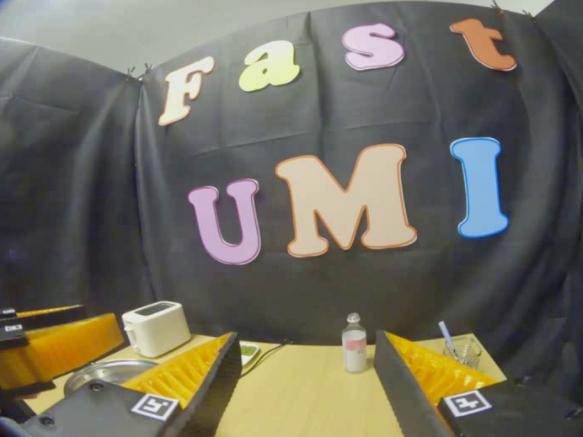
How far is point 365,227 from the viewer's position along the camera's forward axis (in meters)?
0.73

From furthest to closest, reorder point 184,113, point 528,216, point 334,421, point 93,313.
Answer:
point 184,113
point 93,313
point 528,216
point 334,421

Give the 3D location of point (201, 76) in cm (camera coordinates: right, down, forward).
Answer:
(-36.4, -64.1, 89.8)

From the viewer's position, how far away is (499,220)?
1.975 feet

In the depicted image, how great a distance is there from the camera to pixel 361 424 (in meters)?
0.38

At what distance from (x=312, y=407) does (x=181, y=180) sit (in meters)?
0.91

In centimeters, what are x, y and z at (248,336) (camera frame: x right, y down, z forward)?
(-16.2, 48.1, 88.8)

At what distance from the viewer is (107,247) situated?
0.85 meters

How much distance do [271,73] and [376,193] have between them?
0.58 m

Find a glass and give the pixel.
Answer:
[462,351]

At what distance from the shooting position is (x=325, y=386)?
0.54 metres

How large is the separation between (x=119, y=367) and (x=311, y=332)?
617 mm

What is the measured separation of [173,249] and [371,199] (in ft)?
2.45

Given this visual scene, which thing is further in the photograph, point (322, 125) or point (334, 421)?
point (322, 125)

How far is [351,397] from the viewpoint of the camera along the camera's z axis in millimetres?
487

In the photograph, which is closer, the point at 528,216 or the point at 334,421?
the point at 334,421

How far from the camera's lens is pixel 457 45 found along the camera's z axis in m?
0.58

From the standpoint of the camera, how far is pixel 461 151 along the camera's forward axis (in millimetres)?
628
